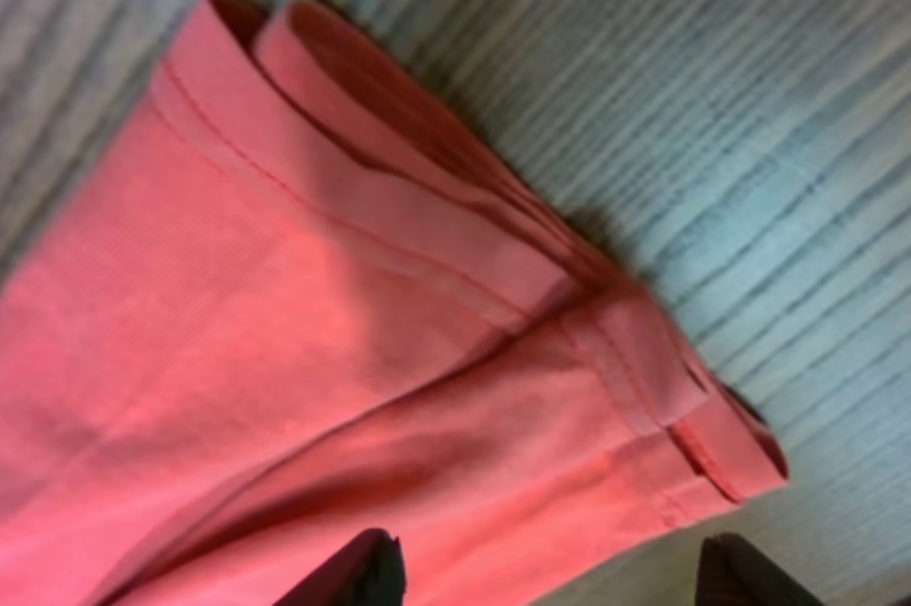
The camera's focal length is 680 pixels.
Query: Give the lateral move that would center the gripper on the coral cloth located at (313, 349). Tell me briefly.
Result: It comes to 51 mm left.
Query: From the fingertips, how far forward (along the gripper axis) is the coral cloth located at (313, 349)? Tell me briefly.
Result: 60 mm along the approach axis.
